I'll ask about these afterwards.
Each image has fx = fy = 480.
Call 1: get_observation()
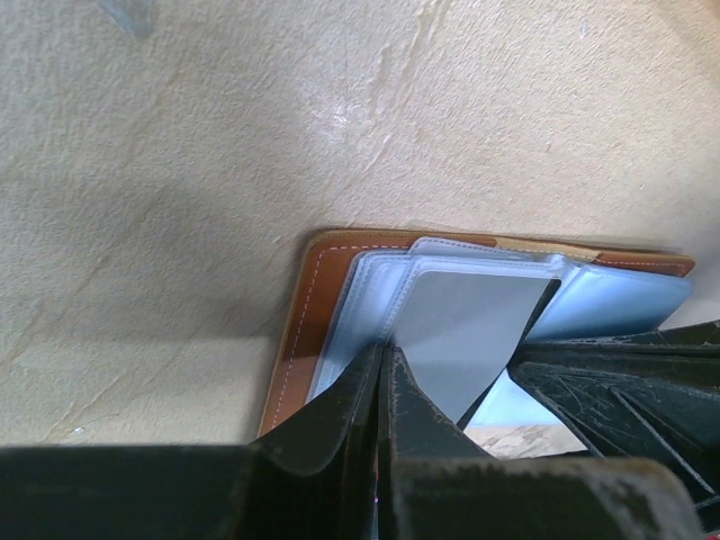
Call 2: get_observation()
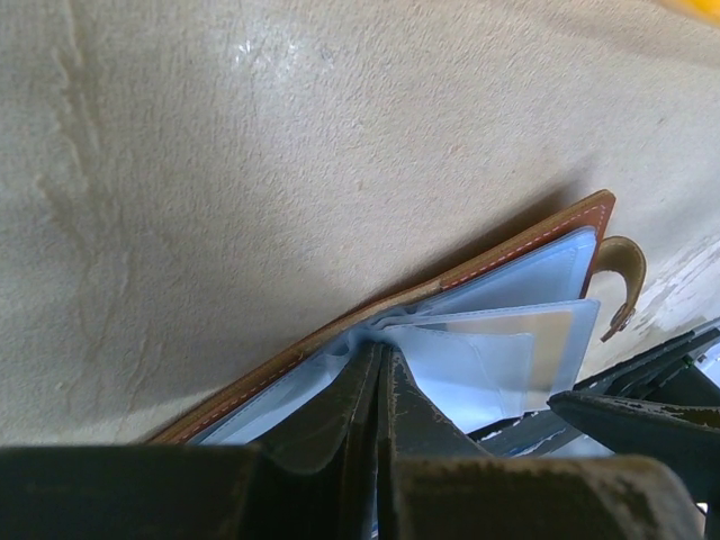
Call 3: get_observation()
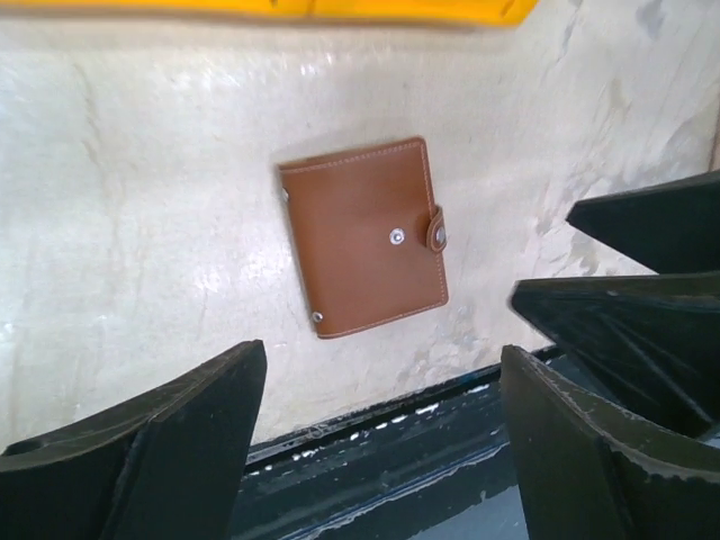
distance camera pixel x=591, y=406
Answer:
3.5 inches
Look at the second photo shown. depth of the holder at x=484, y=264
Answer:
5.4 inches
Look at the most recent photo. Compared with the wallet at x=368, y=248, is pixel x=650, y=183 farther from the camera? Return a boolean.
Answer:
True
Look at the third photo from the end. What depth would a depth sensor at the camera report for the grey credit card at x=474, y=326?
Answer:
6.2 inches
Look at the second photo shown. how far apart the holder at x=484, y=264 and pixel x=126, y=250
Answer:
3.6 inches
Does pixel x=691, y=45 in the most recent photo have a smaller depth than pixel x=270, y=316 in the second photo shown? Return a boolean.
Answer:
False
